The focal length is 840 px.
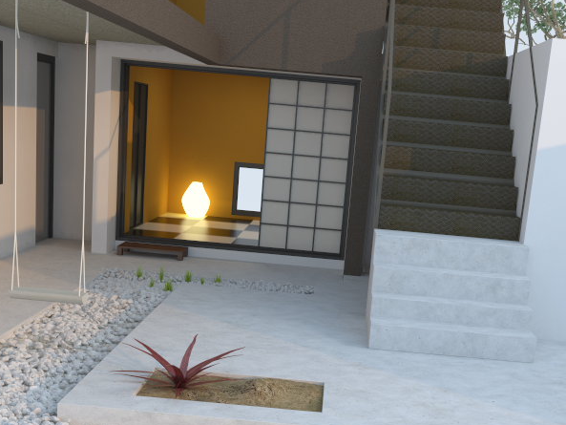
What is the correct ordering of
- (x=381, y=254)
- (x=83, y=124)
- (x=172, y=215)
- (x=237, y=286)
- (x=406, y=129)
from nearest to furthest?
(x=381, y=254) → (x=406, y=129) → (x=237, y=286) → (x=83, y=124) → (x=172, y=215)

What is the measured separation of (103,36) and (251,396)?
4.91m

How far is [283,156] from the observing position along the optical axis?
30.8ft

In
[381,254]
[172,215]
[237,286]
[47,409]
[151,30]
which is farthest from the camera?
[172,215]

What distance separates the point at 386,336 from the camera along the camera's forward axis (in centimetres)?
578

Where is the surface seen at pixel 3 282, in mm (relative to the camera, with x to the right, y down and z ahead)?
(-2405, 606, 7355)

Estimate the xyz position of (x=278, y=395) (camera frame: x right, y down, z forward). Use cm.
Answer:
(-3, 102, 461)

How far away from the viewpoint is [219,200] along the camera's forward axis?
12215mm

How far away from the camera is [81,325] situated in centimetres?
610

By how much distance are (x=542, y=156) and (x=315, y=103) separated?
3458 mm

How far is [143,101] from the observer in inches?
415

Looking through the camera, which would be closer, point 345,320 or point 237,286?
point 345,320

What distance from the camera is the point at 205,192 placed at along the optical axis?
1203cm

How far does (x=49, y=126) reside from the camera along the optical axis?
978cm

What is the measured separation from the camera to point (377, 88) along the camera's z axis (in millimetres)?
8472

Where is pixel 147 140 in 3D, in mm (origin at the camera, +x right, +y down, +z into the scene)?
(-1680, -873, 10773)

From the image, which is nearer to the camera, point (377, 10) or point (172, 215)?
point (377, 10)

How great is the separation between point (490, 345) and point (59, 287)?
3.71 m

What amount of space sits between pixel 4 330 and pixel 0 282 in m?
1.65

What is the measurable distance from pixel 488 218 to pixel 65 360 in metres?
3.36

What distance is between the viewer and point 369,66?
27.8 feet

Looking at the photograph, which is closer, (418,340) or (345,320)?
(418,340)

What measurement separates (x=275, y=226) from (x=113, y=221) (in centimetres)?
177
